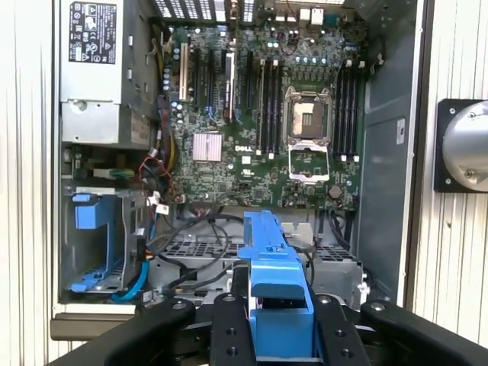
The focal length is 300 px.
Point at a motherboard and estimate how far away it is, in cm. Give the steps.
Position in the image: (267, 97)
Edges: (259, 206), (266, 21)
Apparent span = √((266 − 259)² + (206 − 21)²) = 185 px
Actual span ≈ 29.5 cm
Depth = focal length × actual span / apparent span = 300 × 29.5 / 185 = 47.8 cm
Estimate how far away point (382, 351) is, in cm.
10.4
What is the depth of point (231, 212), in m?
0.505
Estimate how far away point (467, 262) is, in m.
0.541
